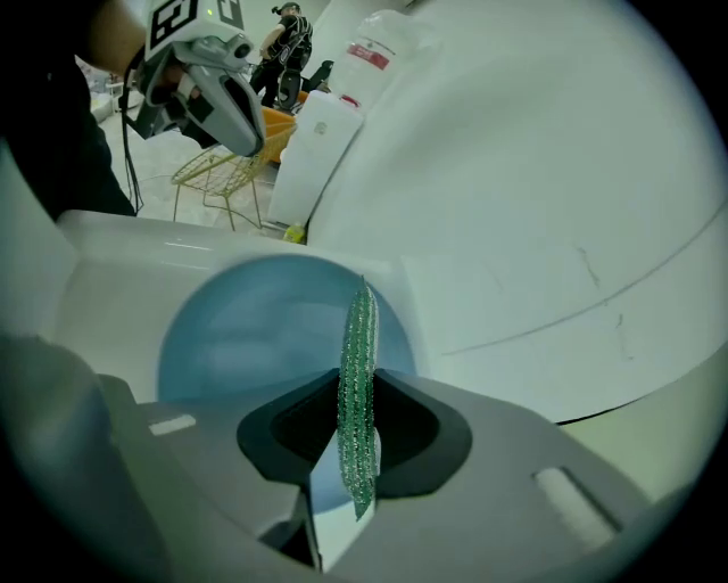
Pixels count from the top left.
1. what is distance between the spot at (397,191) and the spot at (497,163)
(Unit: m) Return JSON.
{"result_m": 0.218}
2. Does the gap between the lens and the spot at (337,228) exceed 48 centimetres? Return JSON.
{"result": true}
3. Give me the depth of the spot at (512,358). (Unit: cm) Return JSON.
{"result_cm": 13.6}
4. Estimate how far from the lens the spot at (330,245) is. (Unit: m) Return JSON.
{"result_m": 0.667}
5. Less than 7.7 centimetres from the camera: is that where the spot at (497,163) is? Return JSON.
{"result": false}
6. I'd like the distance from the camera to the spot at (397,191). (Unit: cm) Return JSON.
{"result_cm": 35.3}
